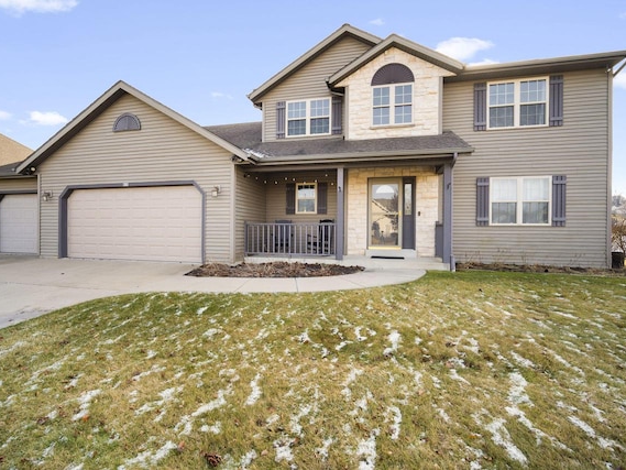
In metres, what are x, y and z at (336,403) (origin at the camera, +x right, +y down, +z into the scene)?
(0.20, 1.51, 2.81)

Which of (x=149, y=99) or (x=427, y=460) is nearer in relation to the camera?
(x=427, y=460)

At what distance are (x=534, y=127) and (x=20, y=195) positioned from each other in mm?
19116

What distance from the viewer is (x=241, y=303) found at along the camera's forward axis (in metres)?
5.51

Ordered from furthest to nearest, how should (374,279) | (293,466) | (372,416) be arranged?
(374,279) > (372,416) > (293,466)

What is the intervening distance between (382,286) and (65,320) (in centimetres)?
564

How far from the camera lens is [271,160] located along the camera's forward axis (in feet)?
31.6

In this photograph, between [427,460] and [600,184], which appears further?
[600,184]

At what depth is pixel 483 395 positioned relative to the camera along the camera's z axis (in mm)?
2950

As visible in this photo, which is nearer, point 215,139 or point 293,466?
point 293,466

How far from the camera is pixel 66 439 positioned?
2.41m

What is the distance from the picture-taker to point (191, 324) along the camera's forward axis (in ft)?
15.3

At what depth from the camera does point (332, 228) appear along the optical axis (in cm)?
1052

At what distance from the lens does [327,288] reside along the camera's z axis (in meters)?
6.48

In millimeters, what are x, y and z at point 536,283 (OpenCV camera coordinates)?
(5111, 1107, 7278)

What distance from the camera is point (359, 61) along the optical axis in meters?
10.3

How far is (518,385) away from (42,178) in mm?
14631

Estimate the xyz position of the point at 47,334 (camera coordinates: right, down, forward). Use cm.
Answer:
(-372, 138, 428)

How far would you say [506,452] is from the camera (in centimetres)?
227

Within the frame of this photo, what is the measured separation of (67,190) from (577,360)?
46.2ft

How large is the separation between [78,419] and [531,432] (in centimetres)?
372

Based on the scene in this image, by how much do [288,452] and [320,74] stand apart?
472 inches

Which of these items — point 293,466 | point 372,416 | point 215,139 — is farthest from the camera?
point 215,139
